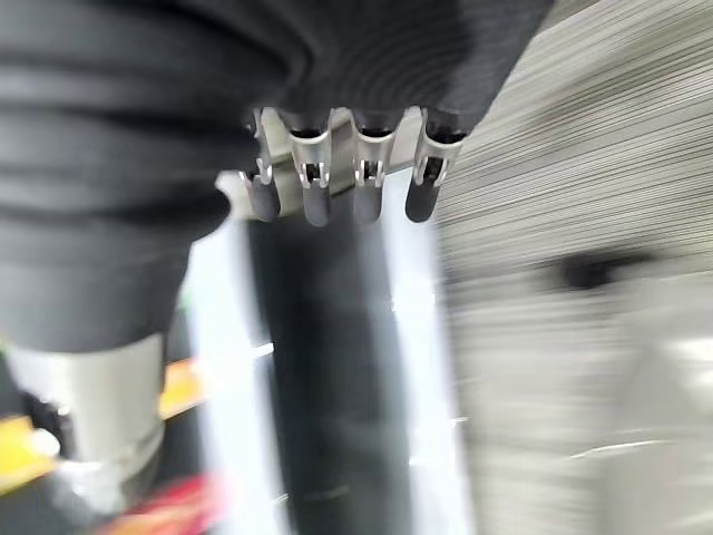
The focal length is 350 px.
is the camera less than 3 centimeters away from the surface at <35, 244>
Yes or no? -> No.
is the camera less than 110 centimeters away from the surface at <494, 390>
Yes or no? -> Yes.
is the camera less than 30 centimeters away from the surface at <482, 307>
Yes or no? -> No.
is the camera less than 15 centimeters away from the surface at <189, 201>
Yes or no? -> Yes.
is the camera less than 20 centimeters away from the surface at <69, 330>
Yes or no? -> Yes.
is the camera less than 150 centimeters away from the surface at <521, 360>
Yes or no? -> Yes.
